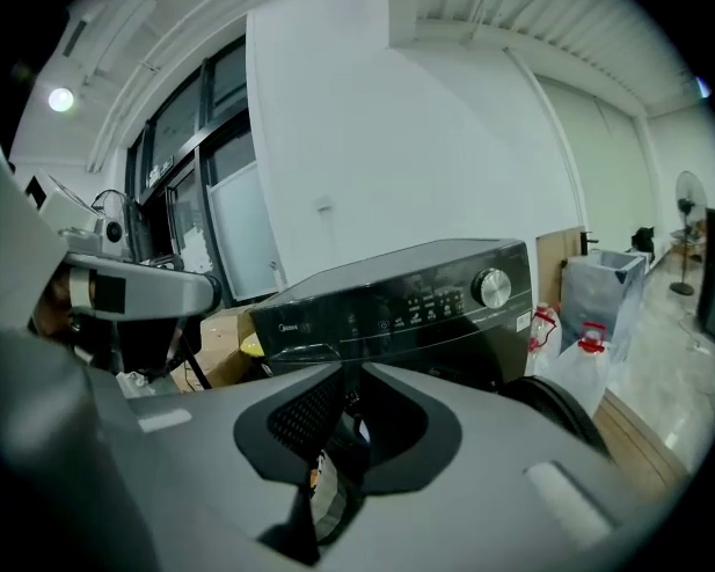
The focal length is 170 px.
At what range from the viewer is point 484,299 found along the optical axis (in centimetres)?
25.4

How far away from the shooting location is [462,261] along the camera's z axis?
264 millimetres

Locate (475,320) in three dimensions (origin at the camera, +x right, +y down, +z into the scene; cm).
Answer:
(21.1, 6.2, 28.0)

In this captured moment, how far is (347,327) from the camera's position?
1.016 ft

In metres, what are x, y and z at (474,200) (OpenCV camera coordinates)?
(0.712, -0.511, 0.890)

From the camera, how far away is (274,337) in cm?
35.3

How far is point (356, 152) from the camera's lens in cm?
89.9

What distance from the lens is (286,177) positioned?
97.4 cm

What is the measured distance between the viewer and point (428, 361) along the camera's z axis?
30.5cm

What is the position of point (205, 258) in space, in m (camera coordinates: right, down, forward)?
(-1.651, -0.286, 1.544)

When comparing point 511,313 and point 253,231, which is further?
point 253,231

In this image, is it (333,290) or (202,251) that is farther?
(202,251)

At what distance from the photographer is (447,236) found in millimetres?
960

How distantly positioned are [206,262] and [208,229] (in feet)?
1.206

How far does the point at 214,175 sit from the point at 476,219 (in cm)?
249.3

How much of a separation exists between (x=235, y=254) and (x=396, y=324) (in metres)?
1.806

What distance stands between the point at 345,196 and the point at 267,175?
1.857 ft

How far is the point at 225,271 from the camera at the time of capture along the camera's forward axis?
155.3cm

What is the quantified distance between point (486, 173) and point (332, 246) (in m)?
1.083

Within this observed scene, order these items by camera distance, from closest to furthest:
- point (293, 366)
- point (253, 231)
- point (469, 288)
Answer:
point (469, 288), point (293, 366), point (253, 231)

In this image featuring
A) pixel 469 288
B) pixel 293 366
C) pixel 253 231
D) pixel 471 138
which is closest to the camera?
pixel 469 288

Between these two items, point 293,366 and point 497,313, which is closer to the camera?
point 497,313

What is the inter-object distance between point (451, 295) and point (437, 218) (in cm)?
84.5
